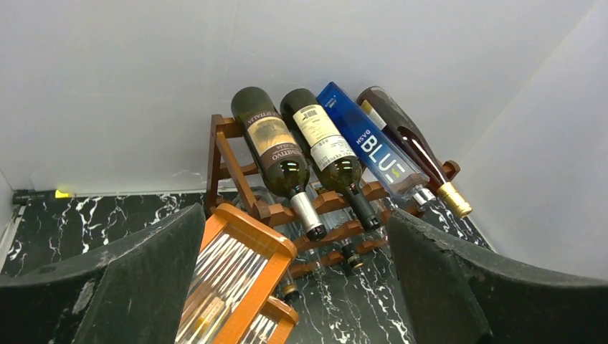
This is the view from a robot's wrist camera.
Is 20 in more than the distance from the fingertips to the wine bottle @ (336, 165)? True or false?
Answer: true
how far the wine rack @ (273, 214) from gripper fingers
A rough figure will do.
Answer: Close to 0.28 m.
